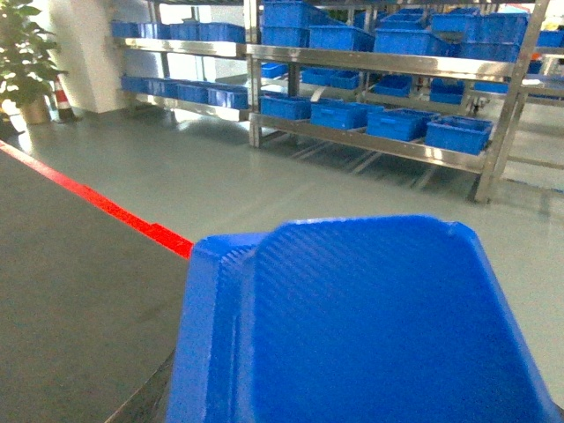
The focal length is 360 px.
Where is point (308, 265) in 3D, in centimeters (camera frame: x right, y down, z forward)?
(0.4, 0.9, 7.2)

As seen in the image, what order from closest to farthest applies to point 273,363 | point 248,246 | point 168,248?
1. point 273,363
2. point 248,246
3. point 168,248

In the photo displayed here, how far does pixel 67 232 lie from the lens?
62.2 cm

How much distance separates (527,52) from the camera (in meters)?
2.00

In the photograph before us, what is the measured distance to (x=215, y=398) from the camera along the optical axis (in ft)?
0.20

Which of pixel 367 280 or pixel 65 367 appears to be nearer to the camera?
pixel 367 280

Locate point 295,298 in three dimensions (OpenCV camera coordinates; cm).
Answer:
(0.1, 1.5, 6.9)

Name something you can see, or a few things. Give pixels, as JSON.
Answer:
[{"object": "potted plant", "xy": [27, 62]}]

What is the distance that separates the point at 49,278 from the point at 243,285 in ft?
1.82

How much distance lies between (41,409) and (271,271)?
1.286 feet

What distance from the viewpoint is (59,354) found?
0.39 metres

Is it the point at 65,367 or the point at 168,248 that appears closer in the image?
the point at 65,367

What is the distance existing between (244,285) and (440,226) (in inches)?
1.67

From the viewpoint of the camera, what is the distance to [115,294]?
1.574ft

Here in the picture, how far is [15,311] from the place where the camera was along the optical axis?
0.45 metres

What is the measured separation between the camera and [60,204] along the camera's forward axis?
0.71 meters

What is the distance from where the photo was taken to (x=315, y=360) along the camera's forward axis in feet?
0.20
